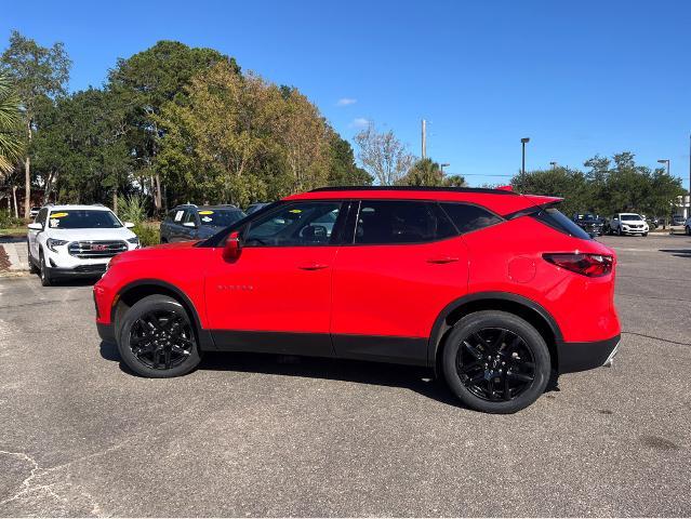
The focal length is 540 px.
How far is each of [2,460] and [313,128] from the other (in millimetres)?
35256

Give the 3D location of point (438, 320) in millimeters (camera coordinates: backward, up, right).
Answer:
(-4191, -471, 717)

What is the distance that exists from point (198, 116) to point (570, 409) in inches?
1057

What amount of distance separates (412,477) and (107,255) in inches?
371

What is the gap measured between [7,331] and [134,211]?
1554 centimetres

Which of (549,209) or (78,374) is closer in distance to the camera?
(549,209)

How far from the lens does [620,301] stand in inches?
357

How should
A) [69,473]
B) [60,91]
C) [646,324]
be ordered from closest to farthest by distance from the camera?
[69,473] < [646,324] < [60,91]

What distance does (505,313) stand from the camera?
13.5 feet

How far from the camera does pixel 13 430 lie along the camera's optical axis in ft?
12.8

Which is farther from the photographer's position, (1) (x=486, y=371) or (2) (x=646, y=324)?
(2) (x=646, y=324)

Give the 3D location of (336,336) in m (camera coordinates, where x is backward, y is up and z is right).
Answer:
(-4.43, -0.63, -0.07)

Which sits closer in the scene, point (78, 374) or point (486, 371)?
point (486, 371)

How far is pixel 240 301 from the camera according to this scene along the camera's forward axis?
183 inches

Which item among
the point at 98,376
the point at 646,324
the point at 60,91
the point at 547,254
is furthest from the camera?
the point at 60,91

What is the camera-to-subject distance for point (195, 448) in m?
3.63

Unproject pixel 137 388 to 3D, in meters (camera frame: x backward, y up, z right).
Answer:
(-4.79, -1.14, -1.83)

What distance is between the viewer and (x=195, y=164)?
2962cm

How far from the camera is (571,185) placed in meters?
48.8

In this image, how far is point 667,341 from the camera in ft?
20.9

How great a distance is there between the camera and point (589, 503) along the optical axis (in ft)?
9.71

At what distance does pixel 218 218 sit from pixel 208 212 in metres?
0.40

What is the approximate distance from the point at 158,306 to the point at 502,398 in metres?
3.05
